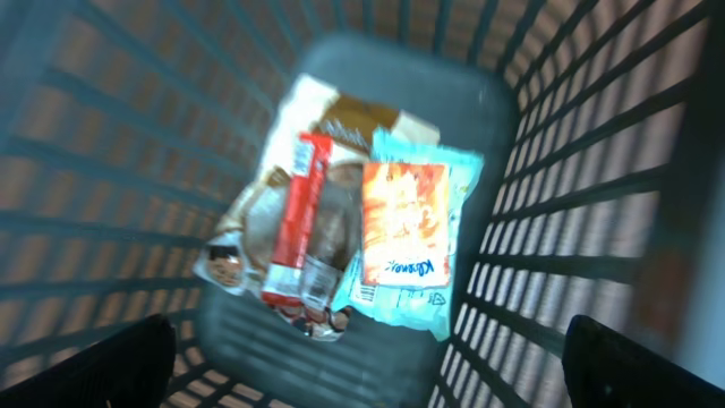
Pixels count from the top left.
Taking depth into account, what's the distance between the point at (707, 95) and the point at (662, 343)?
8.9 centimetres.
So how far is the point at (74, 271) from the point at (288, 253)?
15.0 centimetres.
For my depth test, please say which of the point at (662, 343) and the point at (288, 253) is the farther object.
The point at (288, 253).
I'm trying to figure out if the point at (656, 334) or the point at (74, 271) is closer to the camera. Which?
The point at (656, 334).
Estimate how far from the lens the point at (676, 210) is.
12.6 centimetres.
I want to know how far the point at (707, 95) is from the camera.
13.0 centimetres.
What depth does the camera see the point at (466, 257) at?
33.2 centimetres.
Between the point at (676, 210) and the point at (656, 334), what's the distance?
4.3 centimetres.
